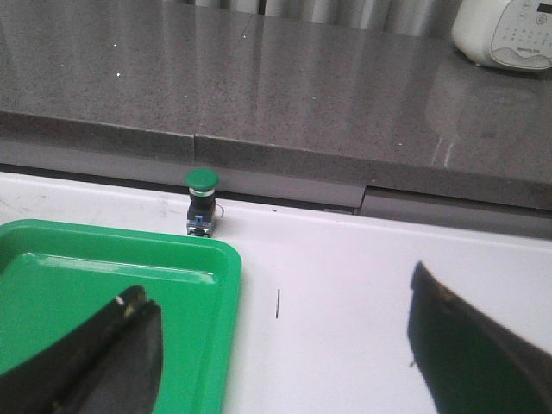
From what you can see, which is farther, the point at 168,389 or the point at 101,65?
the point at 101,65

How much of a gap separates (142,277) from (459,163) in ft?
1.320

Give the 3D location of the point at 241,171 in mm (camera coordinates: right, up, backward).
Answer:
(-42, 34, -555)

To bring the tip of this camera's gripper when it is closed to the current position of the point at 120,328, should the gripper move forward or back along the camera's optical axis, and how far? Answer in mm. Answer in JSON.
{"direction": "back", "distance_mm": 25}

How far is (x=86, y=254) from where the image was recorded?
460 millimetres

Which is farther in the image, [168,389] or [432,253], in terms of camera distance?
[432,253]

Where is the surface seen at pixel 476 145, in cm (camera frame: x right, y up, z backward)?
(27.9, 7.1, -58.6)

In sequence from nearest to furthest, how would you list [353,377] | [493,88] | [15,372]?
[15,372]
[353,377]
[493,88]

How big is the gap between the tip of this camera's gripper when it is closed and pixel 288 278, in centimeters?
36.3

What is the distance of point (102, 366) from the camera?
0.084 meters

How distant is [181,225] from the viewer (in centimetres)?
52.6

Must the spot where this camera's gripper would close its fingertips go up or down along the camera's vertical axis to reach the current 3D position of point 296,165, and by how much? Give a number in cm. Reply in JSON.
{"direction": "up", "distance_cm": 7.2}

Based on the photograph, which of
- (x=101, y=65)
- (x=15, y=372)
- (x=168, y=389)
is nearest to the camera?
(x=15, y=372)

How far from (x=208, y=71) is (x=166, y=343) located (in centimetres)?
45.6

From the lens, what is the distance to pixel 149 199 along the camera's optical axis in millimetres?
559

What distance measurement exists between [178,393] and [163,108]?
35.9 centimetres

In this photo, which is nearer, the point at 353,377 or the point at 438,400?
the point at 438,400

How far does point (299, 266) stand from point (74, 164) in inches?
13.00

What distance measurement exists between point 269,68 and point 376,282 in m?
0.427

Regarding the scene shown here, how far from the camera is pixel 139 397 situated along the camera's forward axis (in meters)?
0.103

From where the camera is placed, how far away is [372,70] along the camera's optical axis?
79.2cm

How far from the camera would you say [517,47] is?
0.806m

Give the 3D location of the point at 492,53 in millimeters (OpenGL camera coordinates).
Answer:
(420, 273, -818)

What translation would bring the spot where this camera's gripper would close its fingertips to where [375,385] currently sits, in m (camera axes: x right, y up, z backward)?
(0.089, -0.137, -0.266)

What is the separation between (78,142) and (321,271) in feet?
1.112

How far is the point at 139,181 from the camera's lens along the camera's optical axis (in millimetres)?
583

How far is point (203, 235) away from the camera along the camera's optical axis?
0.510m
